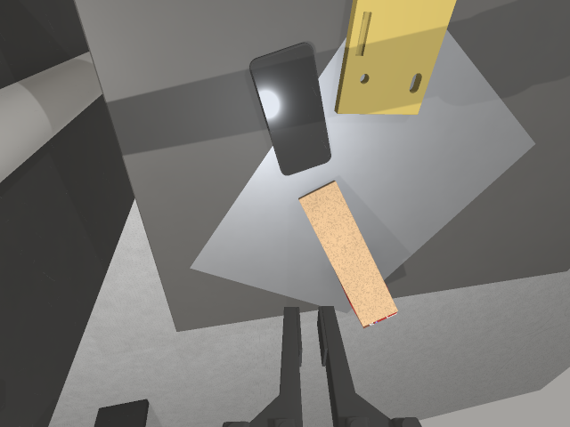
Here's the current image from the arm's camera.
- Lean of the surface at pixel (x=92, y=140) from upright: 0°
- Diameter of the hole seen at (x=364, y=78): 12 mm
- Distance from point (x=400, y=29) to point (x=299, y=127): 156 mm
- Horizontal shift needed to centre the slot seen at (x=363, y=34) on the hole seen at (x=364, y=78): 47 mm
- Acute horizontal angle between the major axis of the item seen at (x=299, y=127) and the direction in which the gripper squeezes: 76°
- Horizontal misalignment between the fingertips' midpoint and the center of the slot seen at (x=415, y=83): 222 mm
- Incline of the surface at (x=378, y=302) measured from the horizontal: 29°
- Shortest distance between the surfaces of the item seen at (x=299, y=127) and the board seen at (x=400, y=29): 15 mm
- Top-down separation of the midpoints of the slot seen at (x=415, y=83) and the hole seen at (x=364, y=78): 72 mm
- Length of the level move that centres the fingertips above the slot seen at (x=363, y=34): 160 mm
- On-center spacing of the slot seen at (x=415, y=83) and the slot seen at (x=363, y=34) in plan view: 98 mm
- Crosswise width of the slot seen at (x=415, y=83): 13 mm
